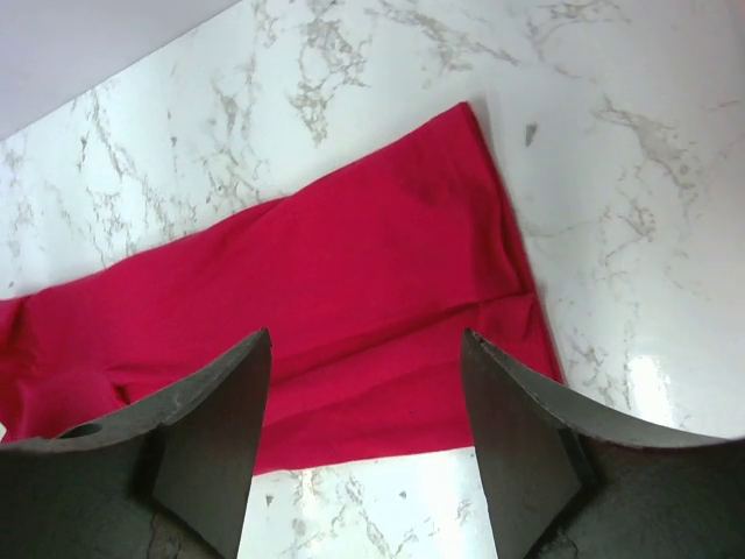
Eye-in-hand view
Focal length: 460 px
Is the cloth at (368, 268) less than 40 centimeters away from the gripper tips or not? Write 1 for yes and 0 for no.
1
